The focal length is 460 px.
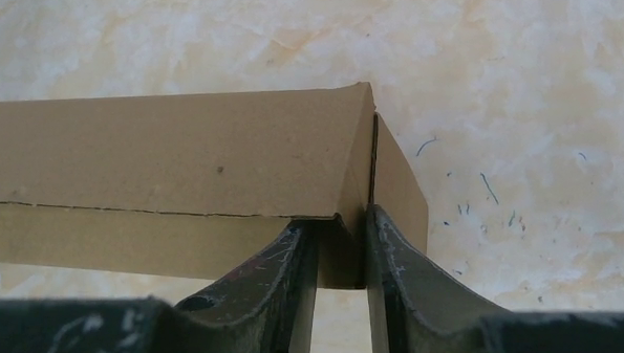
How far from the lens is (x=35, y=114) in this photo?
20.3cm

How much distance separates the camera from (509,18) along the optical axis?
0.331 m

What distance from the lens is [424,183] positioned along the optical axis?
1.065 feet

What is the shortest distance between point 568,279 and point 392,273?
245 mm

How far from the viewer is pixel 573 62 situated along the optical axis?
30.8 centimetres

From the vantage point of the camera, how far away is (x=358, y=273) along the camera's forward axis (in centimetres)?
15.2

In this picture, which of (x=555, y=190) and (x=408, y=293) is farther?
(x=555, y=190)

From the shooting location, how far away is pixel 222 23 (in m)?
0.419

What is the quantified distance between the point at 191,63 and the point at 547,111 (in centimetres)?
30.5

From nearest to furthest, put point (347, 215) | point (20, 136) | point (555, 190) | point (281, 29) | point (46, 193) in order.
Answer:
point (347, 215) → point (46, 193) → point (20, 136) → point (555, 190) → point (281, 29)

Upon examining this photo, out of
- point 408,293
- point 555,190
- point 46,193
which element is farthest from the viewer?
point 555,190

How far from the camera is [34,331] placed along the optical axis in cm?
3.5

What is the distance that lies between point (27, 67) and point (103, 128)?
1.257ft

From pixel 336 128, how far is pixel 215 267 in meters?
0.064

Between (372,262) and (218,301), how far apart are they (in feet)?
0.185

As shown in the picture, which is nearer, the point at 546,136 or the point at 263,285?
the point at 263,285

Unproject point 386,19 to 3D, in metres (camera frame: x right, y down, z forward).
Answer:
(0.062, -0.130, 0.365)

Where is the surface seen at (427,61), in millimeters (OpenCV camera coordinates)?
(91, -91, 345)

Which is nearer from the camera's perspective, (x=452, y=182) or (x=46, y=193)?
(x=46, y=193)

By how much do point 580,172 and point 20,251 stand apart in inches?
12.48

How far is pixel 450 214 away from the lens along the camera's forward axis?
31.3 centimetres

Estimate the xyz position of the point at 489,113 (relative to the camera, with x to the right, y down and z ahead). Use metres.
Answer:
(0.130, -0.046, 0.320)

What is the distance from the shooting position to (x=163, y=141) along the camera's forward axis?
16.7 cm
